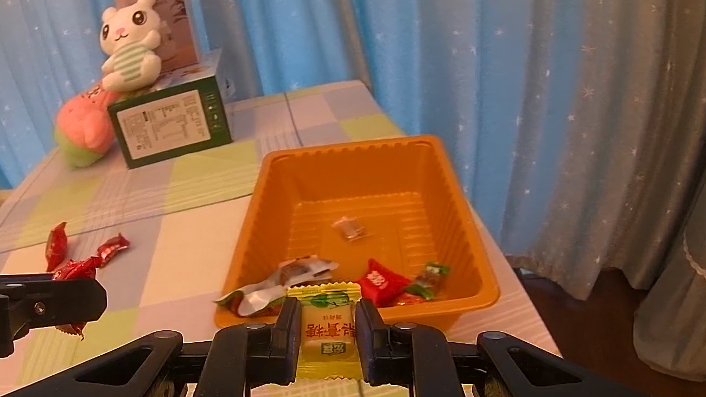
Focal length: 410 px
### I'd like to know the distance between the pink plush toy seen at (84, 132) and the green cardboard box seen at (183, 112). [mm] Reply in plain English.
Straight line: 220 millimeters.

